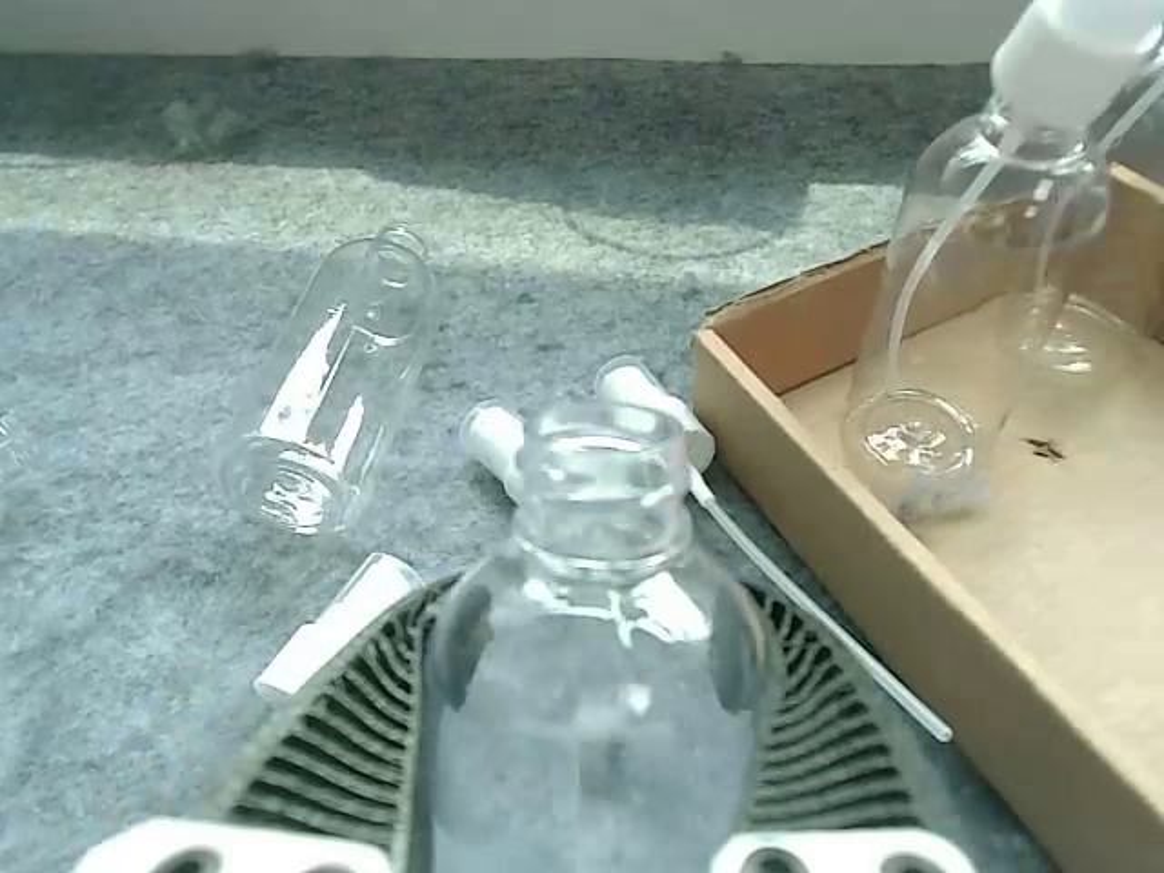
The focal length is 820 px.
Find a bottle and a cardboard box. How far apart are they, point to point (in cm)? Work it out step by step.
Bottle: pixel (1004, 208), depth ≈ 17.0 cm
Cardboard box: pixel (943, 586), depth ≈ 16.3 cm
Difference across the image ≈ 7.8 cm
Depth difference = 17.0 - 16.3 = 0.7 cm
Straight-line distance = √(difference across the image² + depth difference²) = √(7.8² + 0.7²) = 7.8 cm
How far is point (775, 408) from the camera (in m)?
0.197
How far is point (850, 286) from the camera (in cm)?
23.7
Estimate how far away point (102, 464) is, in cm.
25.2
